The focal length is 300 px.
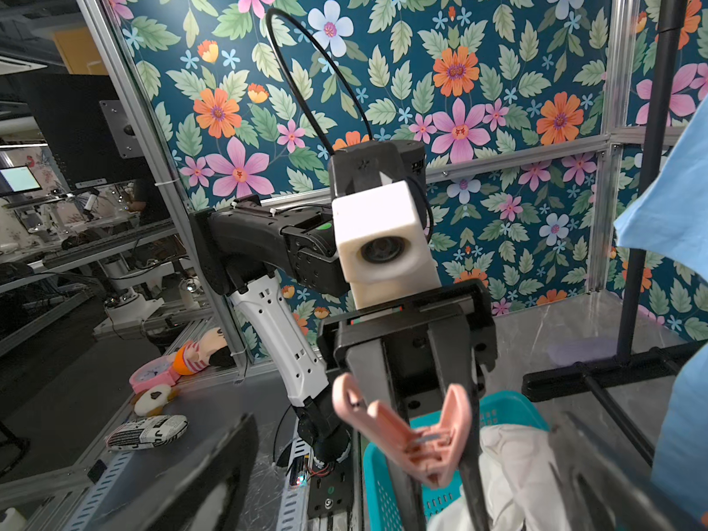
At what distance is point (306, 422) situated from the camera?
0.509 metres

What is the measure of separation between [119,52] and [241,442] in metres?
0.748

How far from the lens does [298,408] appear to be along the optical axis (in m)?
0.506

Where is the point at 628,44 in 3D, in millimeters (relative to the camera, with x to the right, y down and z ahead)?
(590, -447, 555)

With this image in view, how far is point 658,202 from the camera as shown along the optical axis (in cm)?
17.2

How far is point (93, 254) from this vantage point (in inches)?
28.97

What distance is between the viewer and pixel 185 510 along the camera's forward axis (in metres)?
0.074

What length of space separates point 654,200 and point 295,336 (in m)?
0.459

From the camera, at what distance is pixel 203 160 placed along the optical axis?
68.1cm

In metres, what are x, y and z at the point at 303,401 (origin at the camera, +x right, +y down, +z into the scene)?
(-0.076, 0.202, 0.494)

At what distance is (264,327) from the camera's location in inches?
19.05

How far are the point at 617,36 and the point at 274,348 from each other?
0.906m

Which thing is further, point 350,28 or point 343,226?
point 350,28

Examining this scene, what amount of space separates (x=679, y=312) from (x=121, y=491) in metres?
1.189

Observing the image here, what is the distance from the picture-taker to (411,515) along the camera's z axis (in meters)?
0.110

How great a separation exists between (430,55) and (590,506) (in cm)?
71.9

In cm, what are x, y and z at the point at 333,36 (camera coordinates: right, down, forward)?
(-3.7, -42.6, 59.6)

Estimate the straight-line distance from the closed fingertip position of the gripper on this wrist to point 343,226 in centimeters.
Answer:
7.0

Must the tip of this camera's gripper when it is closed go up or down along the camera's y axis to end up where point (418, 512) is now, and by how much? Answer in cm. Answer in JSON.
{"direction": "down", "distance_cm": 3.8}

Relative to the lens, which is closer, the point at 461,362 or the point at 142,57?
the point at 461,362

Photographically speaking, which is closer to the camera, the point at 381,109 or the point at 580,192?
the point at 381,109

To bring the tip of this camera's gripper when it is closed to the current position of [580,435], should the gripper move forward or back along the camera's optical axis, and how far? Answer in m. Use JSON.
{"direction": "back", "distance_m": 0.022}

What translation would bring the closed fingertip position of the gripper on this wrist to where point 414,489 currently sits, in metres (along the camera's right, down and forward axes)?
(0.010, 0.032, 0.020)

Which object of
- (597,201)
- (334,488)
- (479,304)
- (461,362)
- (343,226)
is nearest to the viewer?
(334,488)

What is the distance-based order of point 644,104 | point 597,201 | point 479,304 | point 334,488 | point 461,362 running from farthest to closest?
point 597,201, point 644,104, point 479,304, point 461,362, point 334,488

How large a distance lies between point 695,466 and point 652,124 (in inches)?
14.99

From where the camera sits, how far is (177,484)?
7.4 cm
